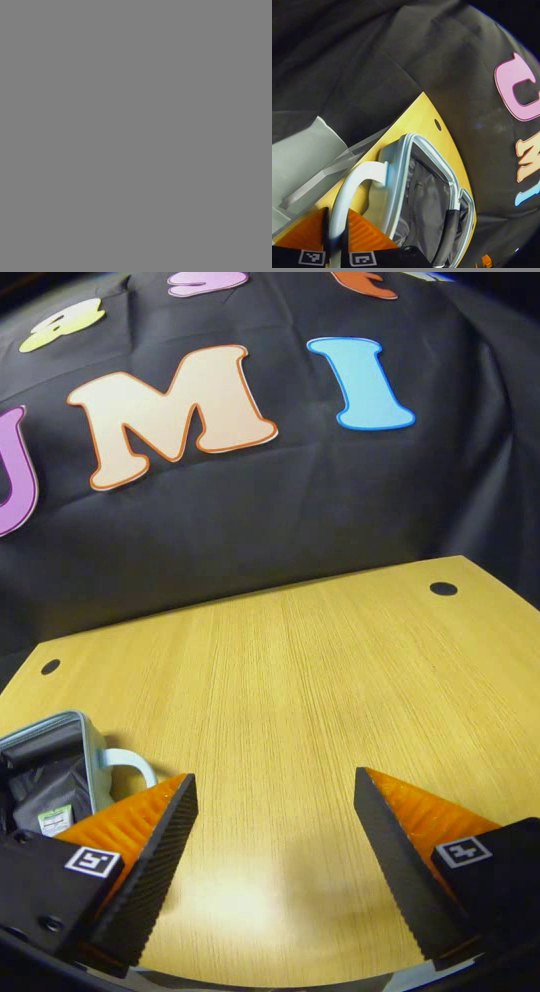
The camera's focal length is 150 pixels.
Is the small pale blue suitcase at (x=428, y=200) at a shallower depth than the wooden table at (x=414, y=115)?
yes
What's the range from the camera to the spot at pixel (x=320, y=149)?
86.1 cm
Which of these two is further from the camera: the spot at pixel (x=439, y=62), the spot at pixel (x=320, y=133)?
the spot at pixel (x=320, y=133)
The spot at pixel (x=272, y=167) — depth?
54.7 cm
